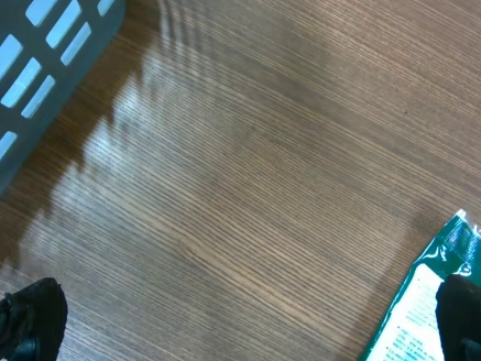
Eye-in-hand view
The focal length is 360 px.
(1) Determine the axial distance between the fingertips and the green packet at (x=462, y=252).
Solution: Estimated 12.8 centimetres.
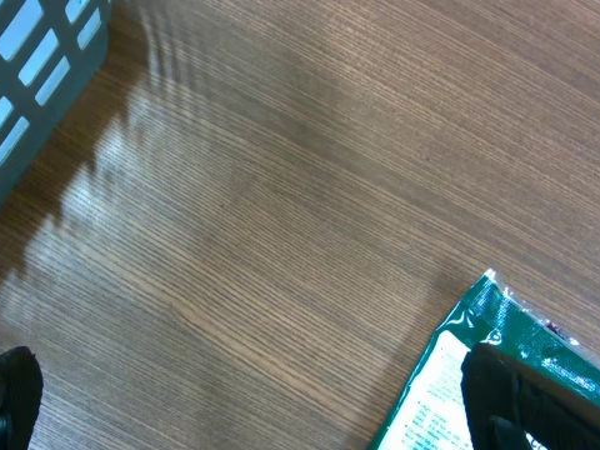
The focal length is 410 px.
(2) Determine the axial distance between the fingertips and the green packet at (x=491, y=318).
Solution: Estimated 12.8 centimetres.
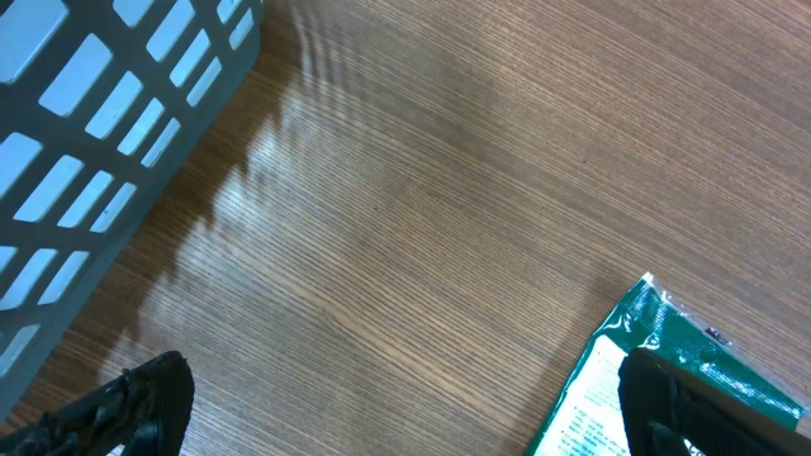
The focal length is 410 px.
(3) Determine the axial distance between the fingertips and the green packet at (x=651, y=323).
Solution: Estimated 12.8 centimetres.
